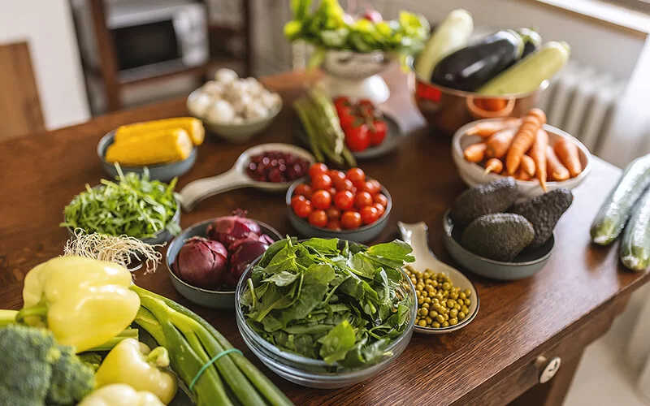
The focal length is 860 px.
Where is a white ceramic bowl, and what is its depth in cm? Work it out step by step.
Position in the image: (522, 185)
Edge pixels: (452, 156), (590, 169)
Span in the image = √((590 − 452)² + (169 − 156)²) = 139 px
Real span ≈ 20.6 cm
Depth = focal length × real span / span in the image = 860 × 20.6 / 139 = 127.5 cm
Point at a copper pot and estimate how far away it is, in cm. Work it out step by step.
Position in the image: (467, 104)
Edge pixels: (417, 104), (537, 101)
Span in the image = √((537 − 417)² + (104 − 101)²) = 120 px
Real span ≈ 19.5 cm
Depth = focal length × real span / span in the image = 860 × 19.5 / 120 = 139.8 cm
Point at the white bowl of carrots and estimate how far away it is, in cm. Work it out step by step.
Position in the image: (520, 154)
Edge pixels: (452, 144), (590, 162)
Span in the image = √((590 − 452)² + (162 − 144)²) = 139 px
Real span ≈ 20.7 cm
Depth = focal length × real span / span in the image = 860 × 20.7 / 139 = 128.1 cm
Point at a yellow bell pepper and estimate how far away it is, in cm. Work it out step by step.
Position in the image: (79, 300)
Edge pixels: (23, 294), (139, 307)
Span in the image = √((139 − 23)² + (307 − 294)²) = 117 px
Real span ≈ 12.4 cm
Depth = focal length × real span / span in the image = 860 × 12.4 / 117 = 91.1 cm
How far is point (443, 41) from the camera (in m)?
1.422
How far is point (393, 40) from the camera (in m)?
1.434
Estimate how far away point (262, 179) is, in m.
1.270
